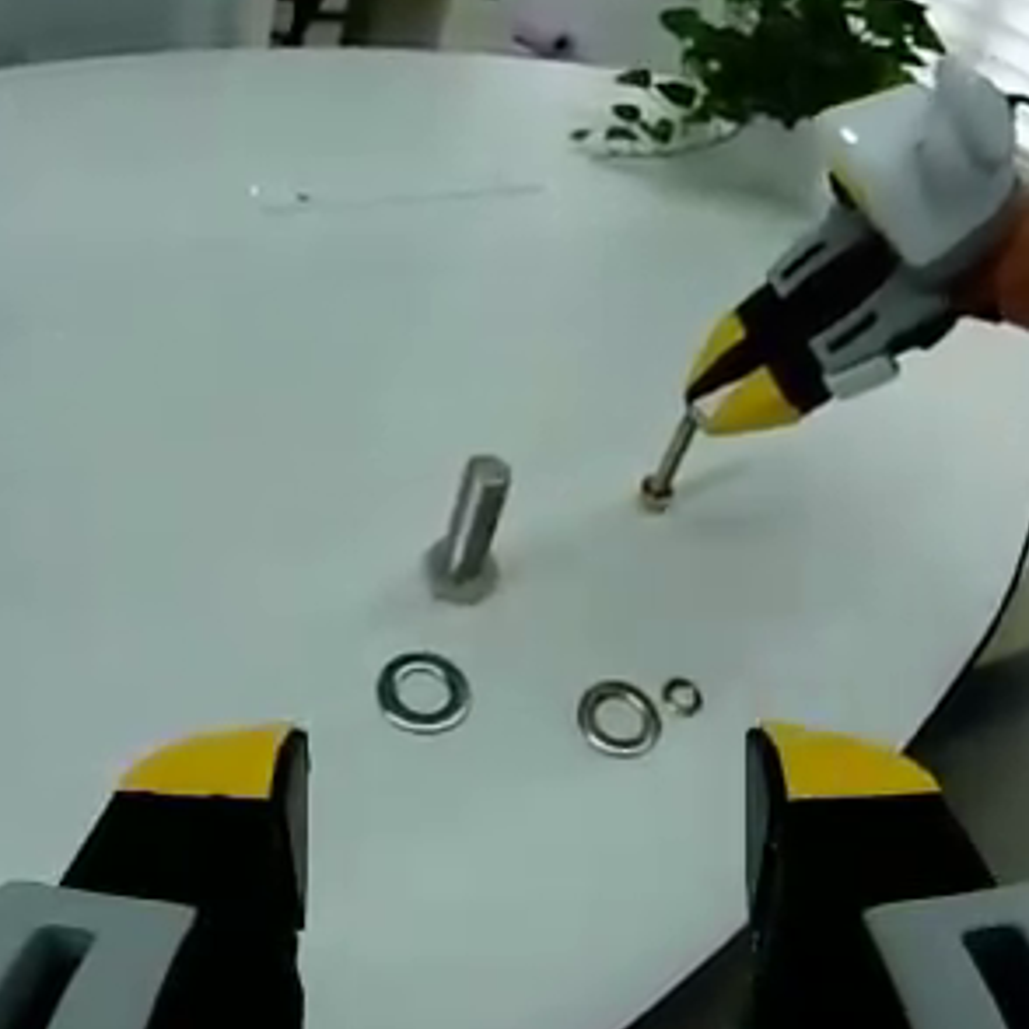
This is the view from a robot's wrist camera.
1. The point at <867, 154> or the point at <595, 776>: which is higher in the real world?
It's the point at <867, 154>.
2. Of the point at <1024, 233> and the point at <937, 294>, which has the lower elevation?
It's the point at <937, 294>.
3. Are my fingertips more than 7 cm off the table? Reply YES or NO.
YES
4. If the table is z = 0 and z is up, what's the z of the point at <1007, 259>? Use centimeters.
It's 20.6 cm up.
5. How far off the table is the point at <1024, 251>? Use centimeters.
It's 21.3 cm up.
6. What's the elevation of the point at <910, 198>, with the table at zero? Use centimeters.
It's 21.4 cm up.
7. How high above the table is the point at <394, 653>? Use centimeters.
It's 0.0 cm up.
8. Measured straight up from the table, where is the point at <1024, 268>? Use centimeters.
It's 20.7 cm up.
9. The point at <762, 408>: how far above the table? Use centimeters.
Its height is 9.4 cm.
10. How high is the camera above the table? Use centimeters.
It's 26.1 cm up.
